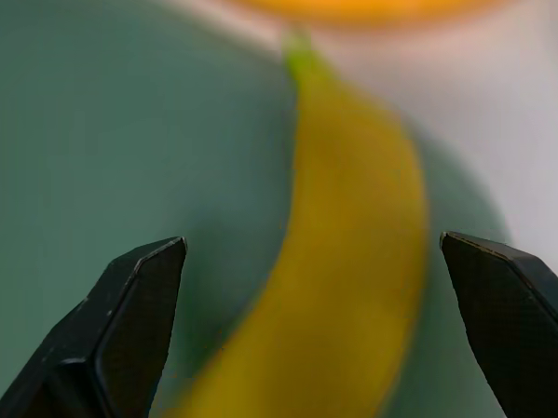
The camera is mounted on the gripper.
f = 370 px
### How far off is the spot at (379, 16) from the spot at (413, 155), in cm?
about 6.6 cm

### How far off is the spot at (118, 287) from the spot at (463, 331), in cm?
about 8.2 cm

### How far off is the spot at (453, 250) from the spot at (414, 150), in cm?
about 4.2 cm

